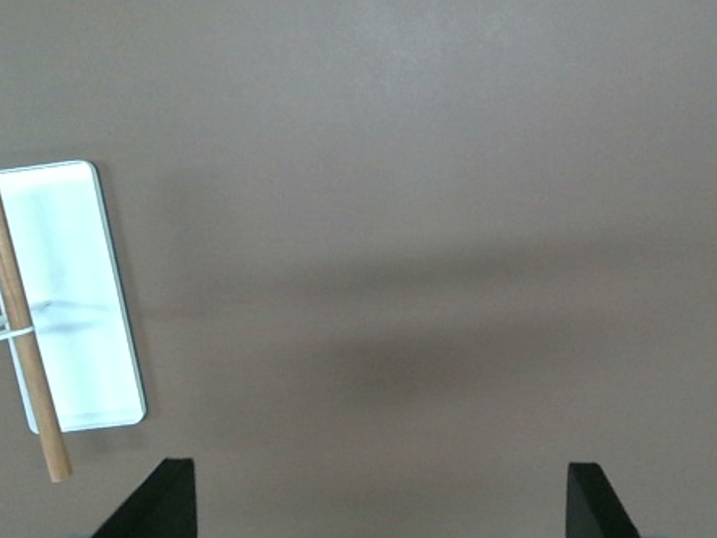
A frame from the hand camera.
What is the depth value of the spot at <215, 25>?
About 20.7 inches from the camera.

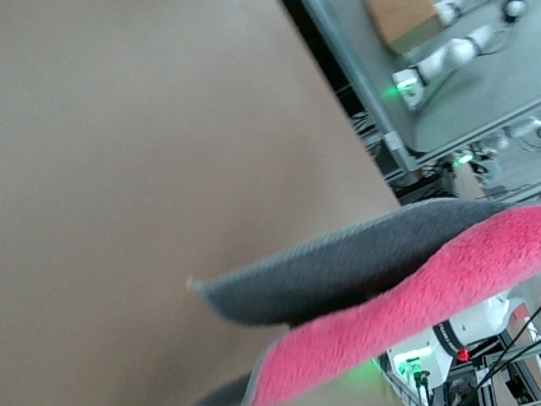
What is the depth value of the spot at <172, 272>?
About 22.8 inches from the camera.

